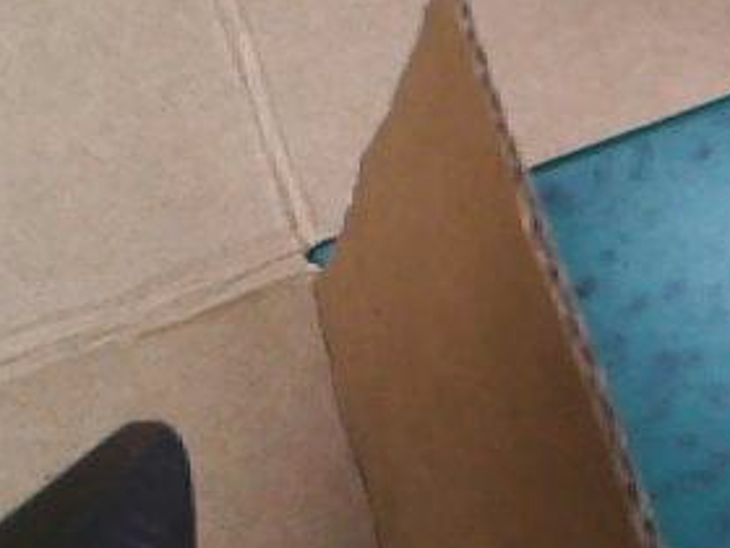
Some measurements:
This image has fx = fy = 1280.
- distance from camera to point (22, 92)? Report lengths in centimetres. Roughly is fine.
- 20 cm or so.
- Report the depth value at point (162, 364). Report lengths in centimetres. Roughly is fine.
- Maybe 19 cm.
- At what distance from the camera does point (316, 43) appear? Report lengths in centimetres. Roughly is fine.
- Roughly 19 cm.
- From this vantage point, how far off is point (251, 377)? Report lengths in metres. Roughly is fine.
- 0.19 m.
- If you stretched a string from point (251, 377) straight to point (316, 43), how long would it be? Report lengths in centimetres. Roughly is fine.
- Around 5 cm, point to point.
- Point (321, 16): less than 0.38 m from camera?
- yes
